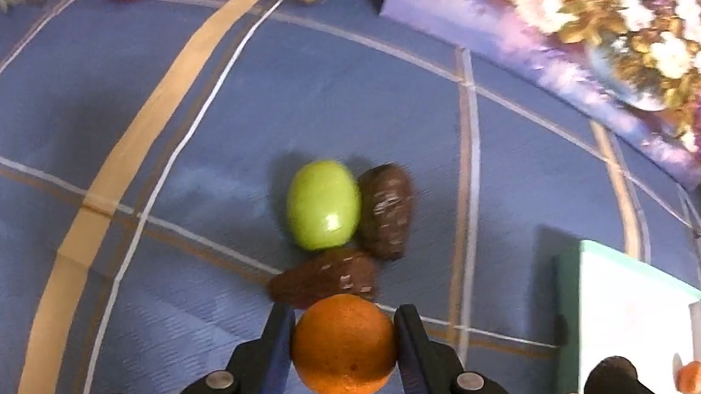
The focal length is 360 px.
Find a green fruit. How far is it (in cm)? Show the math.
Position in the image: (322, 193)
Endpoints: (323, 161), (323, 248)
Apparent size = 248 - 161 = 87 px
Actual size ≈ 4.7 cm
Distance = focal length * actual size / apparent size = 360 * 4.7 / 87 = 19.4 cm
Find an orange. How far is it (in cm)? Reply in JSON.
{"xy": [341, 343], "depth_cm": 9.7}
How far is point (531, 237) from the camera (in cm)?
24.8
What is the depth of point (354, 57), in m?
0.289
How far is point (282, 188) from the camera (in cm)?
21.7
